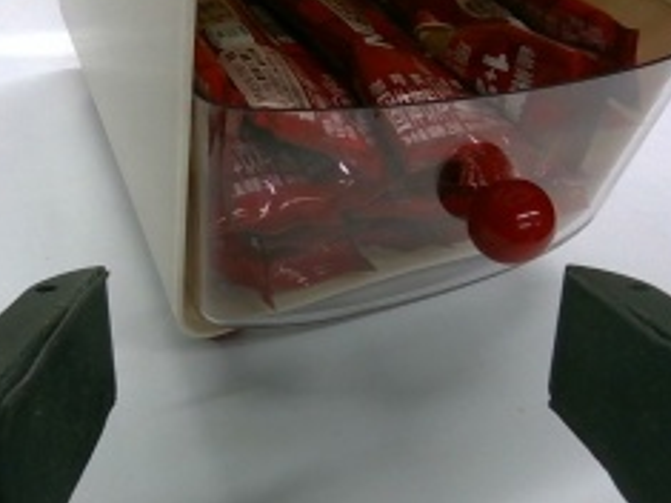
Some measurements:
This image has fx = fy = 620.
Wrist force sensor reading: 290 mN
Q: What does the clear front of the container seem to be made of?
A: Transparent plastic
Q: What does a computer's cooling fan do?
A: It moves air over hot parts to keep them from overheating.
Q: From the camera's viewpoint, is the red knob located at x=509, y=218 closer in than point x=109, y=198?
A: yes
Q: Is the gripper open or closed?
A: The gripper is open, with its two fingers well apart.
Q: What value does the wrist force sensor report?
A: 290 mN
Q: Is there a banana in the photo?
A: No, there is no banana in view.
